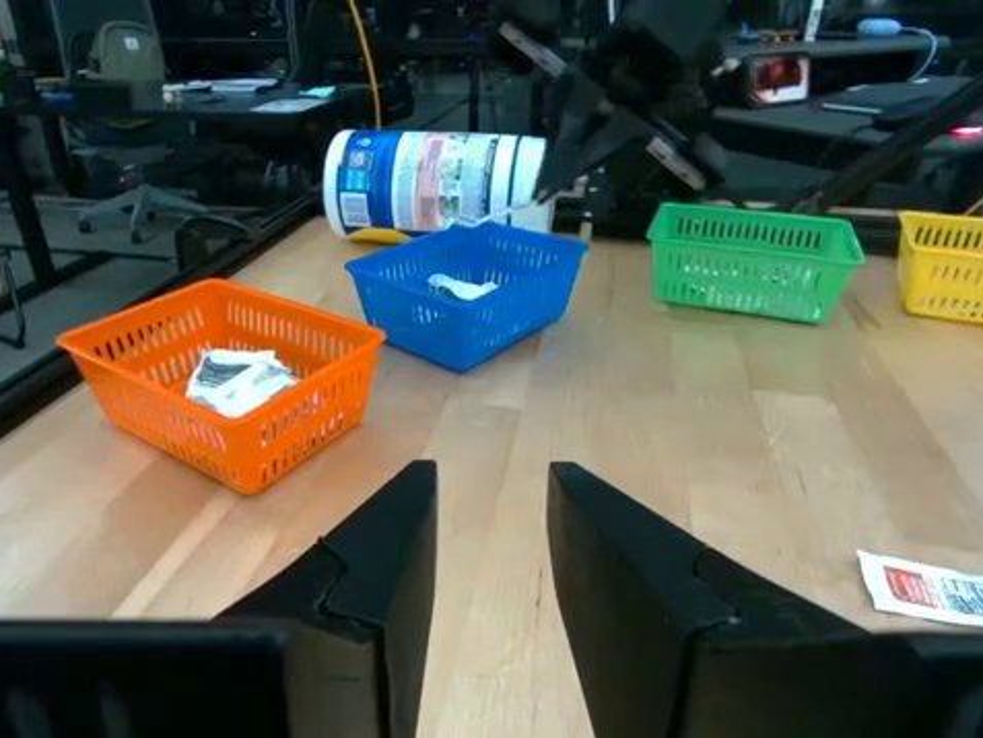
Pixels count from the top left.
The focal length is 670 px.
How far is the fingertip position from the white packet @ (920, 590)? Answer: around 10.5 in
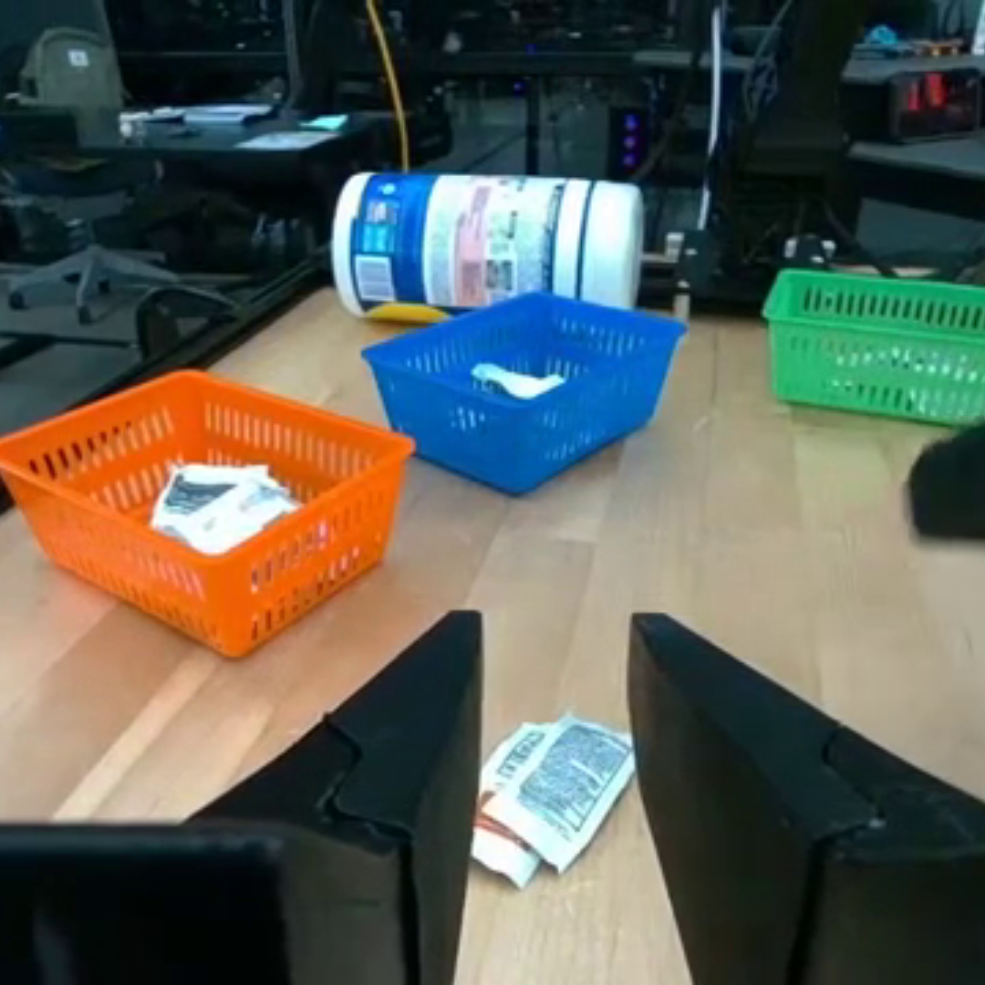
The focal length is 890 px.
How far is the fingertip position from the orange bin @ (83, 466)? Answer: around 14.2 in
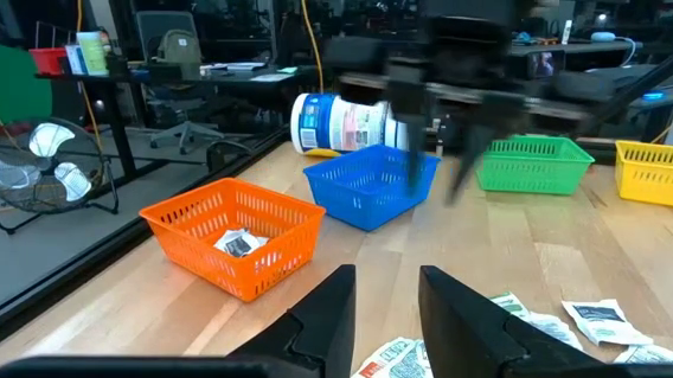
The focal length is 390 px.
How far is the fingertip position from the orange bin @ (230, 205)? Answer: around 15.0 in
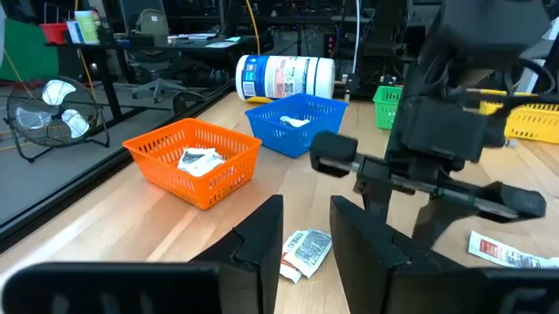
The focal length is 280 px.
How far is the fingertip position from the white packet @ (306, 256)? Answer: around 6.8 in
